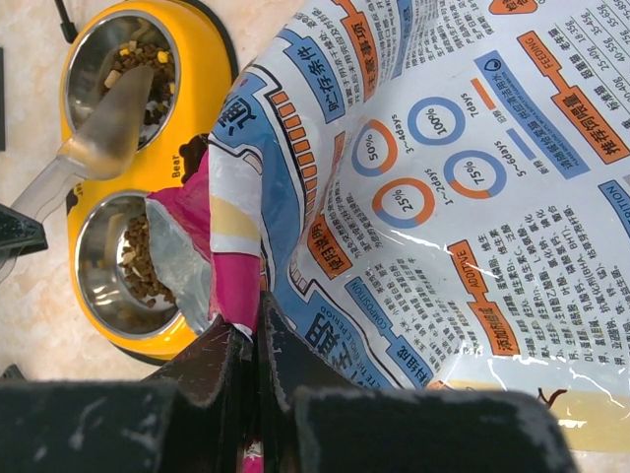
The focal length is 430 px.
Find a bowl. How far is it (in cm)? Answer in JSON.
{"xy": [135, 320], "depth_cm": 42.0}
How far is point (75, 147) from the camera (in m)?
0.329
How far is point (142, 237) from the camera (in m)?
0.429
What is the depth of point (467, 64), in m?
0.225
